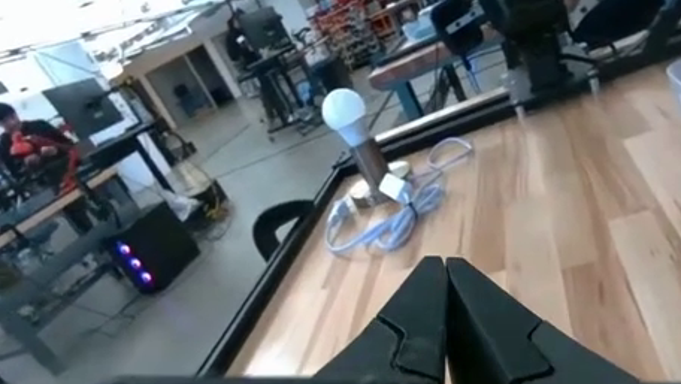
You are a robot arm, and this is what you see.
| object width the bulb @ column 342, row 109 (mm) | 51 |
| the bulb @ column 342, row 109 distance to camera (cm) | 65 |
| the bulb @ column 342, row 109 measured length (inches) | 3 |
